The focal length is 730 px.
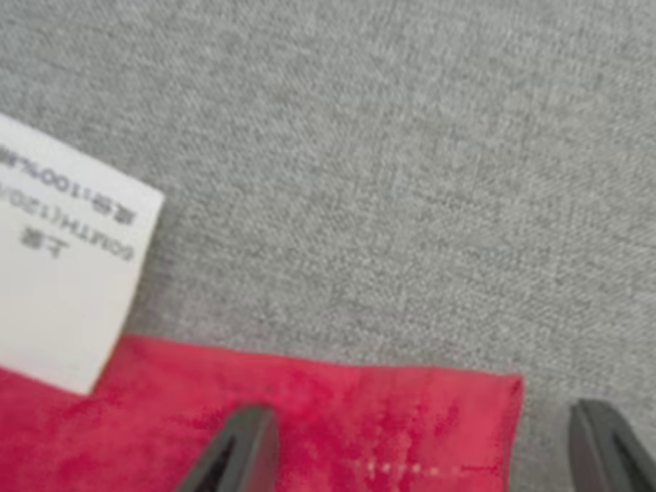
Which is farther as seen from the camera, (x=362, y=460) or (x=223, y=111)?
(x=223, y=111)

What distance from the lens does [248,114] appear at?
13.5 cm

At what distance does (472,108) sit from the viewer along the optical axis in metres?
0.138

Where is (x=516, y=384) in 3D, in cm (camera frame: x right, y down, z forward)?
(3.0, 2.2, 11.3)

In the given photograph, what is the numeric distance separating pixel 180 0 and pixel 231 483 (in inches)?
3.67

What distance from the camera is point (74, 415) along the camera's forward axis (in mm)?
112

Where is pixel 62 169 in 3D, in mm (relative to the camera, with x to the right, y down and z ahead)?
(-41, -11, 123)

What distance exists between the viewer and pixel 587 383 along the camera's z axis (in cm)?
11.6

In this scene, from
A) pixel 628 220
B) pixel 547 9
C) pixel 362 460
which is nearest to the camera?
pixel 362 460

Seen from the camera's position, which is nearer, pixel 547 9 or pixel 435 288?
pixel 435 288

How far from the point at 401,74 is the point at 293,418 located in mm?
68

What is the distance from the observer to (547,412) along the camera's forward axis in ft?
0.371

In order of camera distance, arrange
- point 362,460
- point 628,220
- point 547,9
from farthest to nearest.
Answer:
point 547,9 > point 628,220 > point 362,460

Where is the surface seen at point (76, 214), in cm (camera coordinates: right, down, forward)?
(-3.9, -0.4, 12.0)

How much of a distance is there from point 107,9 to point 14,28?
0.016m

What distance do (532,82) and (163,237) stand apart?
75 mm

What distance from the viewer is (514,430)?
11.0 cm

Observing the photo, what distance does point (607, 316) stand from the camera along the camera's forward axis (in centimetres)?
12.1

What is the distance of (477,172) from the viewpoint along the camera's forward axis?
0.132m

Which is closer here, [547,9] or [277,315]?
[277,315]

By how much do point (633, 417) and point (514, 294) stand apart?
0.029 m

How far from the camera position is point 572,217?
0.425 feet

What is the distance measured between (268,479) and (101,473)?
2.7cm
